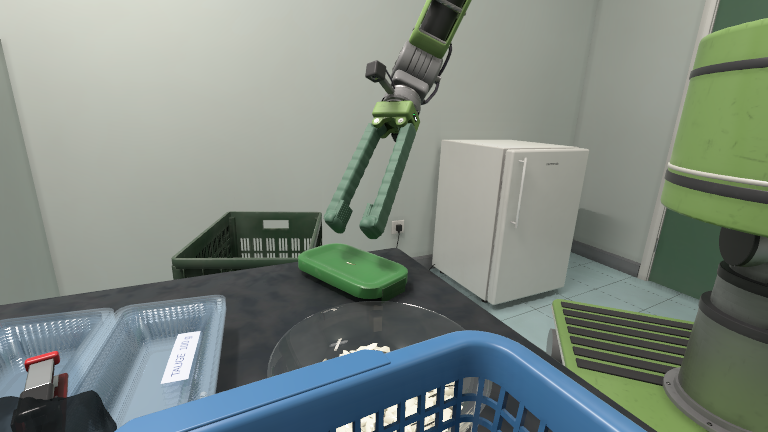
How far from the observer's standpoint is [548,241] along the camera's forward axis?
1961 millimetres

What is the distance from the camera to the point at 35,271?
4.485 ft

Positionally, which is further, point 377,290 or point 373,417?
point 377,290

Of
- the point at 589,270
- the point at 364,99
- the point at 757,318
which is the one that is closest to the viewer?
the point at 757,318

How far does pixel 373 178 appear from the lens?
207.7 cm

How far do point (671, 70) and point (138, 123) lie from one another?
111.27 inches

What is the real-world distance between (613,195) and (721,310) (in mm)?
2200

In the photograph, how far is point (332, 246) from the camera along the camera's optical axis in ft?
1.990

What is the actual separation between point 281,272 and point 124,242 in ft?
4.757

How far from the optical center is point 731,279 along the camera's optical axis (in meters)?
0.568

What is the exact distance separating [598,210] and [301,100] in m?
2.179

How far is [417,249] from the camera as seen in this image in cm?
235.0

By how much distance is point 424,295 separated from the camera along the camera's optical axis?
507 millimetres

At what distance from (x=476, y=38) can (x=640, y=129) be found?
1209 millimetres

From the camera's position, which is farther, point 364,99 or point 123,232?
point 364,99

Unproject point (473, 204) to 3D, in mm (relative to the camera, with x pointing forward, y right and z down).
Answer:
(1965, 484, -62)

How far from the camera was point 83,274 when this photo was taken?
1.579 meters

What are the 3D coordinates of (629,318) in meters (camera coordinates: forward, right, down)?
(0.910, 0.616, 0.257)

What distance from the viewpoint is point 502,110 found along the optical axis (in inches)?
92.95

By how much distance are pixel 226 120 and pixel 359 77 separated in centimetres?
69.5

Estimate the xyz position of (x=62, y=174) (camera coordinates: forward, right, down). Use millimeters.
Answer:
(1459, -1292, -167)

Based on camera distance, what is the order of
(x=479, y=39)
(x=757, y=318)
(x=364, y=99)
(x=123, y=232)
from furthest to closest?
(x=479, y=39)
(x=364, y=99)
(x=123, y=232)
(x=757, y=318)

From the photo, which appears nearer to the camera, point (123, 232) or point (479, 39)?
point (123, 232)
